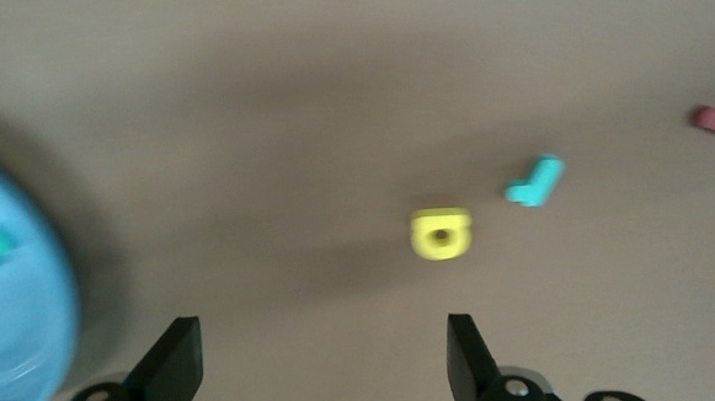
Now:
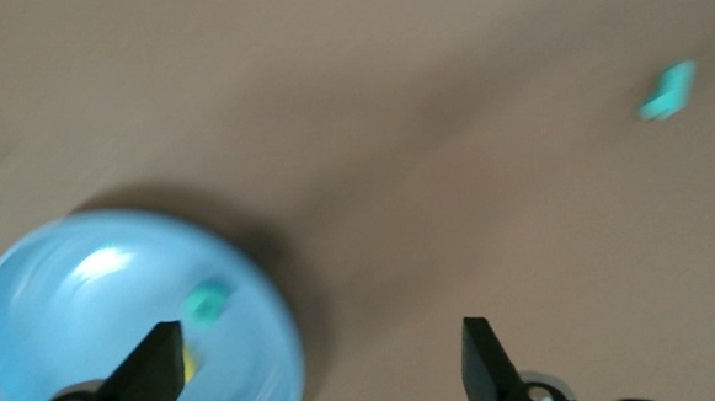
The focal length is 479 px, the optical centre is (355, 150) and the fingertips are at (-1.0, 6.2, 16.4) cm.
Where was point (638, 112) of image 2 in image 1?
[504, 191]
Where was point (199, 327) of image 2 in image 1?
out of view
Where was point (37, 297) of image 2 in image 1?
out of view
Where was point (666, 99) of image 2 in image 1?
[531, 189]
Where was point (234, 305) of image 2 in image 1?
[17, 260]
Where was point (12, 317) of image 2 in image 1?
out of view
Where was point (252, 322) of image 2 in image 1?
[33, 285]
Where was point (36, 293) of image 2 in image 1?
out of view
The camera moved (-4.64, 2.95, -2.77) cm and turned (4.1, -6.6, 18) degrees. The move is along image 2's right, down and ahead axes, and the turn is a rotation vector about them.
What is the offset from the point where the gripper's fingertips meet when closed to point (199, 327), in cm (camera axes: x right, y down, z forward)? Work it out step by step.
Same point in image 1: out of view, so can't triangulate
Estimated depth ≈ 29.3 cm
Right of the camera ≈ -9.6 cm
Down from the camera ≈ 11.0 cm
From the fingertips = (right, down, depth) − fingertips = (-9.6, 11.0, 29.3) − (-1.0, 6.2, 16.4) = (-8.6, 4.8, 12.9) cm
Between the fingers? no
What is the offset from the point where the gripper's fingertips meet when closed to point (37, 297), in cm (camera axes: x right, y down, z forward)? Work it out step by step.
Same point in image 1: out of view, so can't triangulate
Estimated depth ≈ 29.0 cm
Right of the camera ≈ -19.5 cm
Down from the camera ≈ 9.0 cm
From the fingertips = (right, down, depth) − fingertips = (-19.5, 9.0, 29.0) − (-1.0, 6.2, 16.4) = (-18.5, 2.8, 12.6) cm
Between the fingers? no
